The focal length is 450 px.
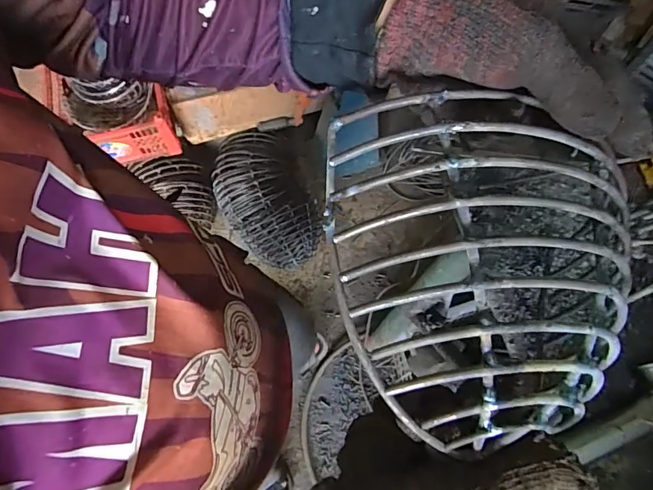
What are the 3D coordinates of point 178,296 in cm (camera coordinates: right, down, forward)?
(-8.0, 2.8, 24.3)

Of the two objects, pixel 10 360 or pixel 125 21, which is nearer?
pixel 10 360

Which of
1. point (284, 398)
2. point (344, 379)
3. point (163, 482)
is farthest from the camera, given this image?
point (344, 379)

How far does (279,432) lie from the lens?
320 millimetres

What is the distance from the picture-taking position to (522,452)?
24.7 centimetres

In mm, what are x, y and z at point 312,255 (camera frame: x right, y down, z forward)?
(-40, 31, 1309)

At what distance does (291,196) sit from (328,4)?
39.94 inches

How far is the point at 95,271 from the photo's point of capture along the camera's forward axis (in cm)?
22.1

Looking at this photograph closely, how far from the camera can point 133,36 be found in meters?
0.284

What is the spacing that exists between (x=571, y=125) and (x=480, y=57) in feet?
0.198

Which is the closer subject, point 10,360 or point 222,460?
point 10,360

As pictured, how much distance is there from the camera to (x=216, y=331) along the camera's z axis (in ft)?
0.837

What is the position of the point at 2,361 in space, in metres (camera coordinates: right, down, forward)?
(-0.133, 0.048, 0.185)

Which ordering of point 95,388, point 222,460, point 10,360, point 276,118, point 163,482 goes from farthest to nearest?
1. point 276,118
2. point 222,460
3. point 163,482
4. point 95,388
5. point 10,360

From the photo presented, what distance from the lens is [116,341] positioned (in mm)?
222

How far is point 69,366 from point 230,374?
8.5 cm

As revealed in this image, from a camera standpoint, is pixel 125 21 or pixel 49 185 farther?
pixel 125 21

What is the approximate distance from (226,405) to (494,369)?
146 millimetres

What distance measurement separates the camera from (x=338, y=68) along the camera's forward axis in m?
0.266

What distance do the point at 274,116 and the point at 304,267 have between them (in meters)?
0.481

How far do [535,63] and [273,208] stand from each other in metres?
1.053

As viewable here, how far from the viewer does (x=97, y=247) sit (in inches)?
8.91

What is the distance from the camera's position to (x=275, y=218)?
1.214 m
